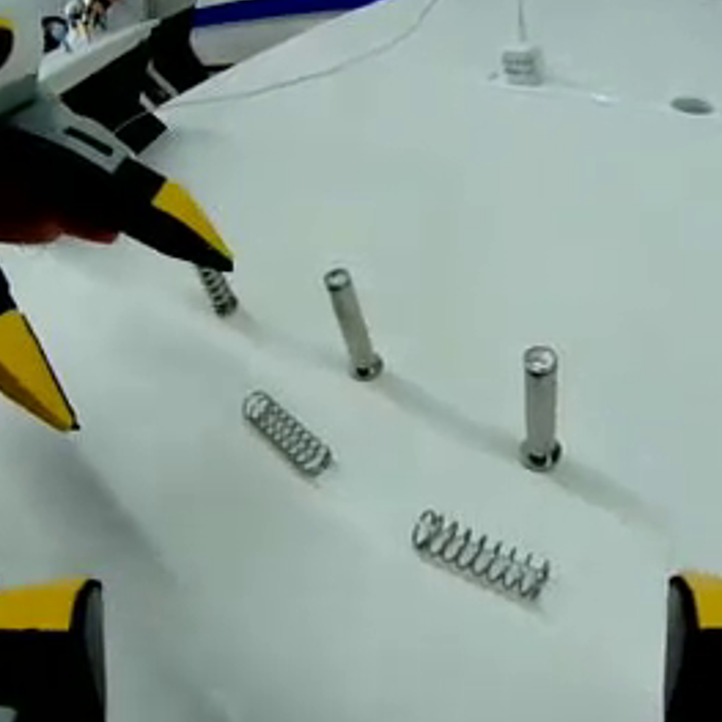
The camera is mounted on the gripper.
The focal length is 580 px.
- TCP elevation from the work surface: 3.0 inches
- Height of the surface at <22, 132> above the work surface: 6.3 inches
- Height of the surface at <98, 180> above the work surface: 5.0 inches
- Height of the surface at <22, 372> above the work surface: 4.1 inches
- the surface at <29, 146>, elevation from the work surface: 6.1 inches
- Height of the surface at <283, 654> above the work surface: 0.0 inches
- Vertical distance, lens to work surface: 8.0 inches
